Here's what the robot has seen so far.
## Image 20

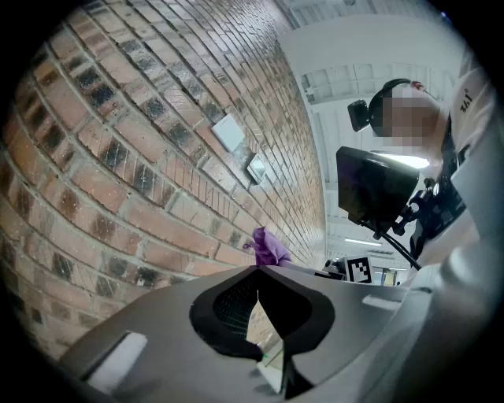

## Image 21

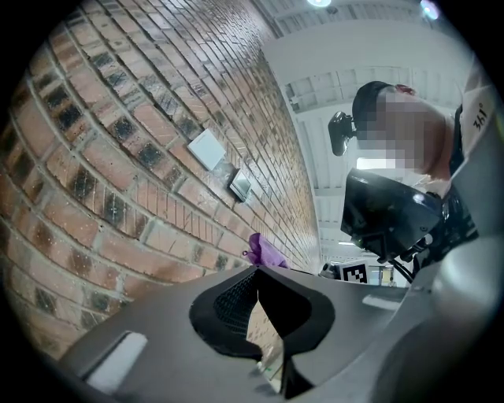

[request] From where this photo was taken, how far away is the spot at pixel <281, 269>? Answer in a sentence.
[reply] From the viewpoint of this photo, the spot at pixel <281, 269> is 96 mm away.
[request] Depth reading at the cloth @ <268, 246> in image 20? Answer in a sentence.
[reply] The cloth @ <268, 246> in image 20 lies at roughly 217 mm from the camera.
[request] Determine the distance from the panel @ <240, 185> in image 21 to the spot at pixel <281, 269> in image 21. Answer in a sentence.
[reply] Measured point to point, the panel @ <240, 185> in image 21 and the spot at pixel <281, 269> in image 21 are 327 mm apart.
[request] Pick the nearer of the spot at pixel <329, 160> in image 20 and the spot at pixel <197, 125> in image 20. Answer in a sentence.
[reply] Between the spot at pixel <329, 160> in image 20 and the spot at pixel <197, 125> in image 20, the one that comes first in depth is the spot at pixel <197, 125> in image 20.
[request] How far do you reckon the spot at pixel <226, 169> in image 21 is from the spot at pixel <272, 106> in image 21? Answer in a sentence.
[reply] As the crow flies, the spot at pixel <226, 169> in image 21 to the spot at pixel <272, 106> in image 21 is 633 mm.
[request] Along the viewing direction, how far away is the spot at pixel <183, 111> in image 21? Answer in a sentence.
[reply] Measured from the camera, the spot at pixel <183, 111> in image 21 is 235 mm away.
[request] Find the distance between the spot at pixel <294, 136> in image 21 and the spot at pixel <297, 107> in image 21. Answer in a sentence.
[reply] Measured point to point, the spot at pixel <294, 136> in image 21 and the spot at pixel <297, 107> in image 21 are 516 mm apart.
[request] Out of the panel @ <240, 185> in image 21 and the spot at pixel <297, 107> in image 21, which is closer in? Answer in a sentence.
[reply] Between the panel @ <240, 185> in image 21 and the spot at pixel <297, 107> in image 21, the one that comes first in depth is the panel @ <240, 185> in image 21.
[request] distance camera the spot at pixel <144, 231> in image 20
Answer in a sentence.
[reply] The range from the camera to the spot at pixel <144, 231> in image 20 is 188 mm.
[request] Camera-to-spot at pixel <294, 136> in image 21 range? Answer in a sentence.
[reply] The camera is separated from the spot at pixel <294, 136> in image 21 by 1001 mm.
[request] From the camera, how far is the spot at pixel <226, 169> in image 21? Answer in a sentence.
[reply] The camera is separated from the spot at pixel <226, 169> in image 21 by 362 mm.
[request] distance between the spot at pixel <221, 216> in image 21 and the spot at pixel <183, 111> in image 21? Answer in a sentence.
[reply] Taking depth into account, the spot at pixel <221, 216> in image 21 and the spot at pixel <183, 111> in image 21 are 307 mm apart.
